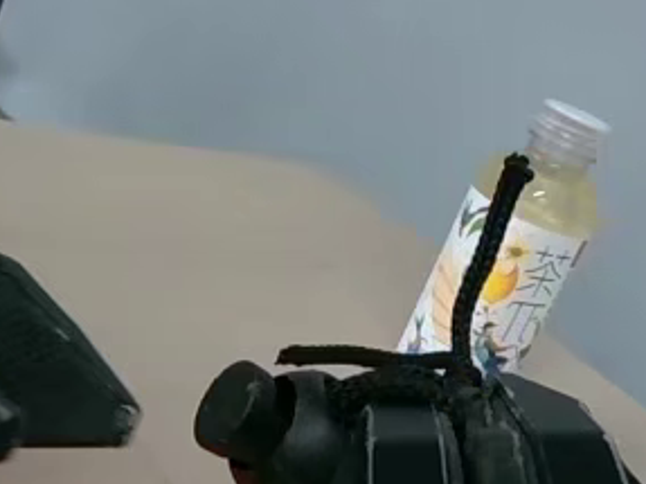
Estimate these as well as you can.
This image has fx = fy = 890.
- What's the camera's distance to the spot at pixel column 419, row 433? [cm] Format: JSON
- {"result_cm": 7.7}
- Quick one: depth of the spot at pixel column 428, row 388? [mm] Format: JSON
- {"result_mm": 91}
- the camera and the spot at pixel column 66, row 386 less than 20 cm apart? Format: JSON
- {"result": true}
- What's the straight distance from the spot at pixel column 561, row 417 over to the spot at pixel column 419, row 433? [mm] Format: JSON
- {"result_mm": 13}
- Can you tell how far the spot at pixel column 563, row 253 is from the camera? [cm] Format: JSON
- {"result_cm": 45.0}
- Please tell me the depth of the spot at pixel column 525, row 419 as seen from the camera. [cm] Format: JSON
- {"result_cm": 7.9}
